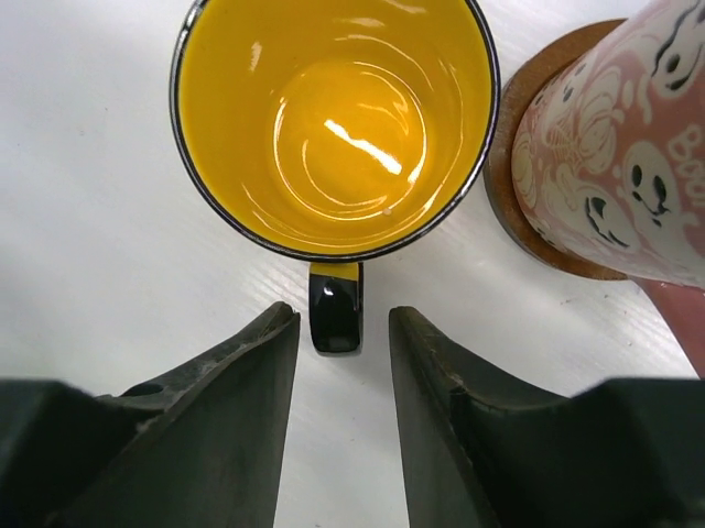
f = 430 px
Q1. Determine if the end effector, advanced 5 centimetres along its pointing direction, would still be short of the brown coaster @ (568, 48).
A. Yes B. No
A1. A

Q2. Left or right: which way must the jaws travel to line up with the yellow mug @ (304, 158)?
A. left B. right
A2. A

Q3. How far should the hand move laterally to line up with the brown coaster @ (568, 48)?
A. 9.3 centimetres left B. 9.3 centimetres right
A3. B

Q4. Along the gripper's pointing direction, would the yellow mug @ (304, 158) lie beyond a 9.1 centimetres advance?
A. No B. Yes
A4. A

